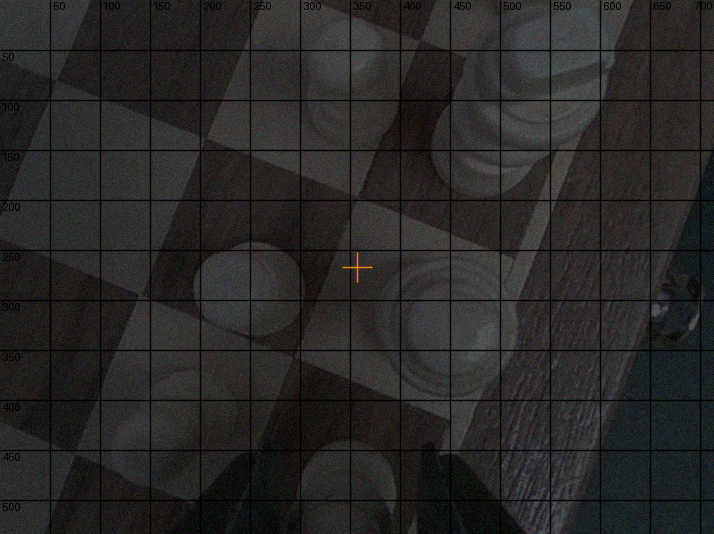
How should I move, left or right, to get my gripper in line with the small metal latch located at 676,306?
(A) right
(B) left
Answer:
(A) right
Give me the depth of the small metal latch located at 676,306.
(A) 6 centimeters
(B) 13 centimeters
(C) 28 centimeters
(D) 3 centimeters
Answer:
(B) 13 centimeters
